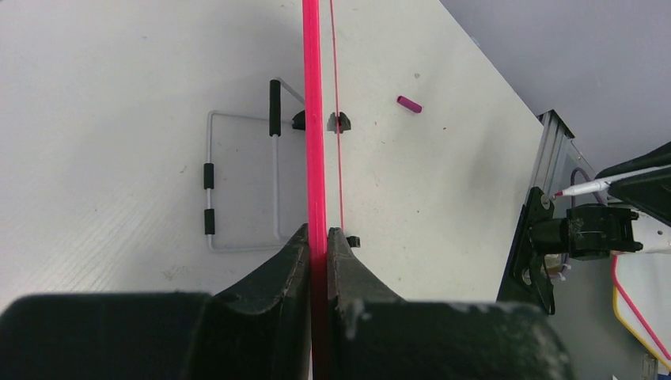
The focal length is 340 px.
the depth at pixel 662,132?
~66.8 cm
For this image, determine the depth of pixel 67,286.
~28.8 cm
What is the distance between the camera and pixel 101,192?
~31.2 cm
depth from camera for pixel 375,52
~51.6 cm
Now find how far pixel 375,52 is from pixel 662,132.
~61.2 cm
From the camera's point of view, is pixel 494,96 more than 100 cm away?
No
